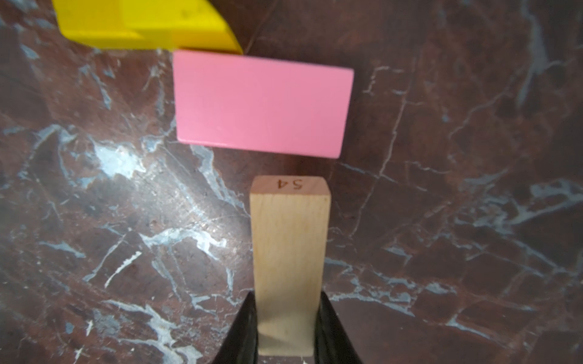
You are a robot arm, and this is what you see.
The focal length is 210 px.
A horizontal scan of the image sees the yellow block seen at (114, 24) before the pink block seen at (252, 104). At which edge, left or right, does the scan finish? right
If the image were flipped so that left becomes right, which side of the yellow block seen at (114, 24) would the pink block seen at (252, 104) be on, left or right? left
